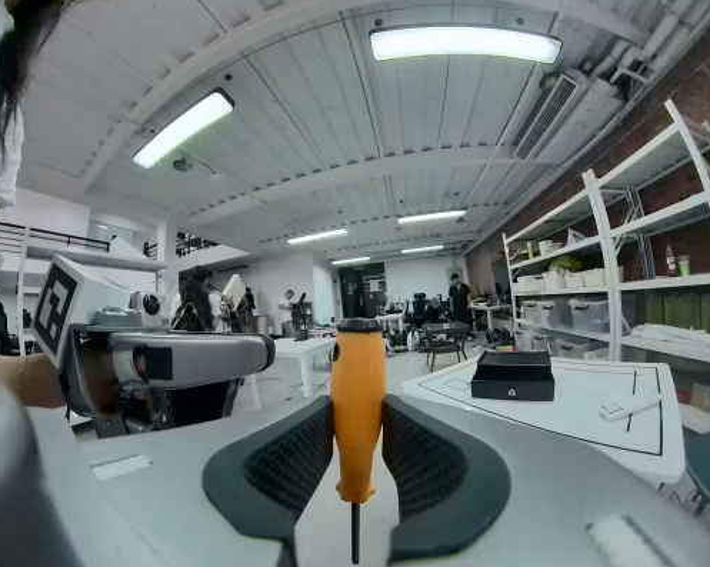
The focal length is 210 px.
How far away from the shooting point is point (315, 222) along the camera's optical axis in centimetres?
443.4

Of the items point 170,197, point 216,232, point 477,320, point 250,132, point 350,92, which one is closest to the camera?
point 350,92

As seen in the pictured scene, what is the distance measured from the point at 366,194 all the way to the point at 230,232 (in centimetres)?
301.5

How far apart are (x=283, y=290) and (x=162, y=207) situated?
3.40 metres

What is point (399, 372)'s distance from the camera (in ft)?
10.35

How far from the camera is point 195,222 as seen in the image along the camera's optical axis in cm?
327.7

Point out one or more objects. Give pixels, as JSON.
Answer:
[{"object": "screwdriver", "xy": [359, 397]}]

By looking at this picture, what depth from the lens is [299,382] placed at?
3.00 meters

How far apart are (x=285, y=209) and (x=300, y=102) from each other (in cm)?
221.4

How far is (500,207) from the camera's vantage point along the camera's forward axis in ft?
13.64

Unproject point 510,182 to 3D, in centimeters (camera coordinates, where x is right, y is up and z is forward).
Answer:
(278.1, 182.9, 316.4)

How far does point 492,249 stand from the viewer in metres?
5.01

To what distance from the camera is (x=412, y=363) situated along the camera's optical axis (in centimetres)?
349.8

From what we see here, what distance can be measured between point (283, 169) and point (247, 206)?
92.3 centimetres

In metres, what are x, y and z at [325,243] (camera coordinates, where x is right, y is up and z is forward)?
(-0.771, 1.027, 5.453)

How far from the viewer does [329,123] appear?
193.3cm

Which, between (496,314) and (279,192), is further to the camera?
(496,314)

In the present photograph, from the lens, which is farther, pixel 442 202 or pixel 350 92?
pixel 442 202
